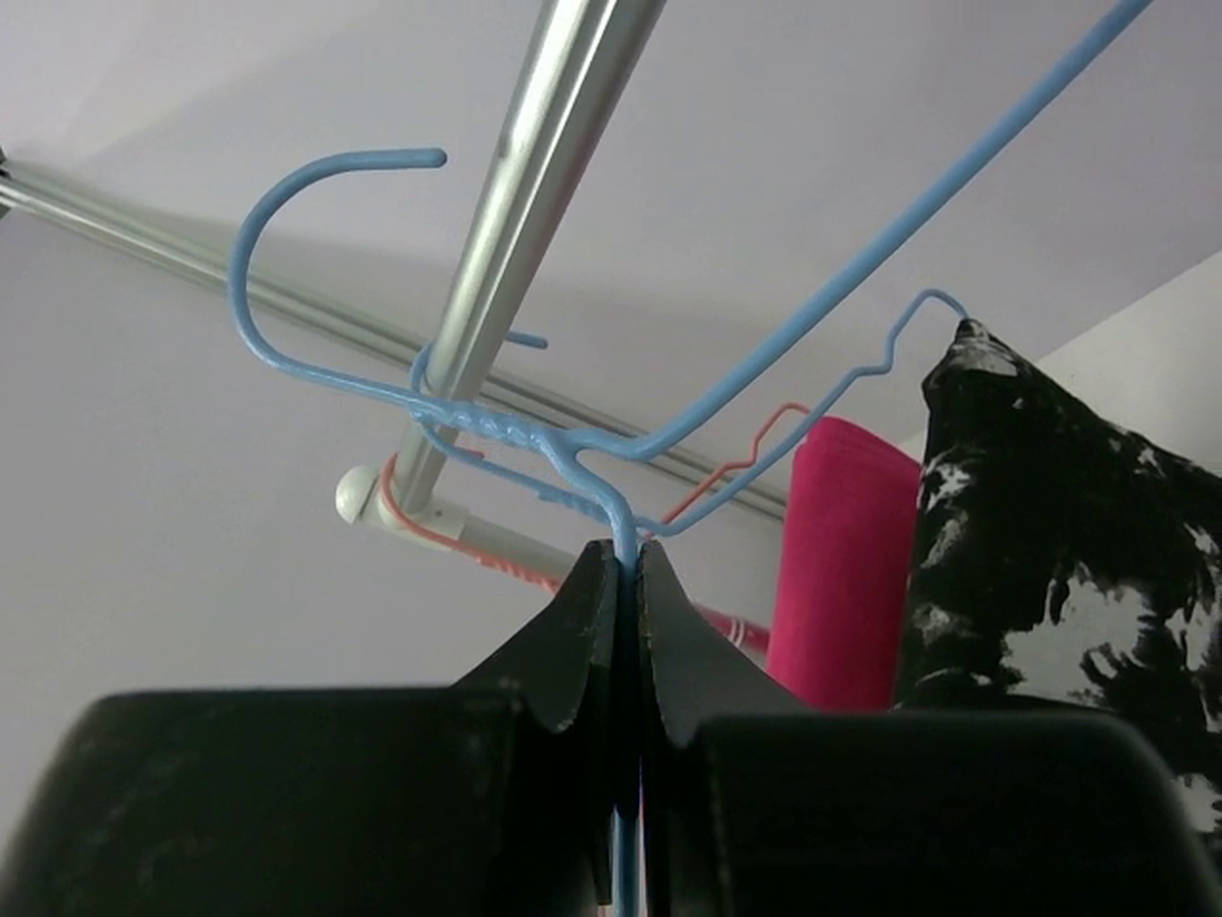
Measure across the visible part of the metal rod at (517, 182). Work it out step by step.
Real size ≈ 1.9 cm
Edge pixels: (489, 169), (566, 206)
Size in the image = √((566 − 489)² + (206 − 169)²) = 85 px
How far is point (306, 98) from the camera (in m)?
0.589
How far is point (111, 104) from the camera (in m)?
0.635
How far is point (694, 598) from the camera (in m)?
0.860
